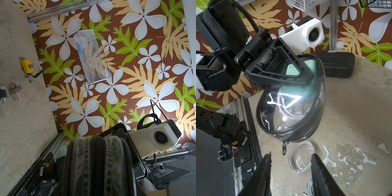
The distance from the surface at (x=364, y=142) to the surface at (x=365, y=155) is forty-one millimetres.
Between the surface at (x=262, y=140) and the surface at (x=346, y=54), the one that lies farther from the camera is the surface at (x=346, y=54).
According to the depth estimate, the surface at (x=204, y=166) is four hundred fifty-nine millimetres from the camera.
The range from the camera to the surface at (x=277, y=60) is one hundred fifty millimetres.
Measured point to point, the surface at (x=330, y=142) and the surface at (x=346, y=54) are four hundred forty-five millimetres apart.
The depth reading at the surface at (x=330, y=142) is four hundred eight millimetres.
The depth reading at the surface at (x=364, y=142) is three hundred eighty-three millimetres.
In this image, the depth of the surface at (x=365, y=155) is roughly three hundred sixty millimetres.
